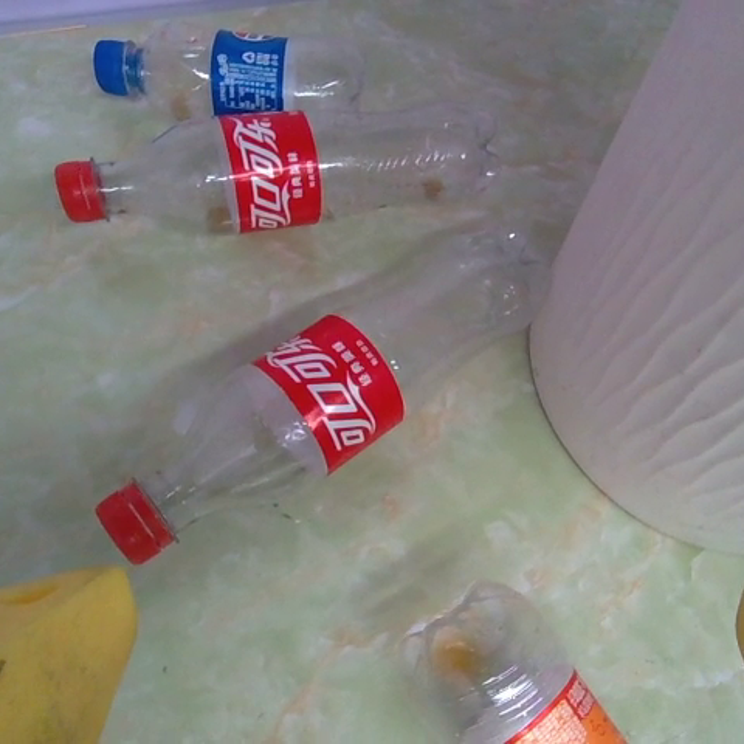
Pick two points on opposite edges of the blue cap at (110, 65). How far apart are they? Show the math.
Real size ≈ 2.9 cm
Endpoints: (110, 41), (110, 93)
Size in the image = 93 - 41 = 52 px
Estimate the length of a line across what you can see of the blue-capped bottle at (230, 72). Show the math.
Real size ≈ 15.9 cm
Endpoints: (95, 72), (363, 72)
Size in the image = 363 - 95 = 268 px
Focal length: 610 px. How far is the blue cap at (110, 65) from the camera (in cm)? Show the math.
Depth = focal length × real size / size in the image = 610 × 2.9 / 52 = 34.0 cm
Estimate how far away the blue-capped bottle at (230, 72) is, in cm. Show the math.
Depth = focal length × real size / size in the image = 610 × 15.9 / 268 = 36.2 cm
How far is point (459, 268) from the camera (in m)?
0.318
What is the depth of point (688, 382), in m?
0.231
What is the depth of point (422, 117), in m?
0.380
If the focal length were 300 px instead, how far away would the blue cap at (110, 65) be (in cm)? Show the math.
Depth = focal length × real size / size in the image = 300 × 2.9 / 52 = 16.7 cm
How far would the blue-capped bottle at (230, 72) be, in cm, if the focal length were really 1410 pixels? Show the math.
Depth = focal length × real size / size in the image = 1410 × 15.9 / 268 = 83.7 cm
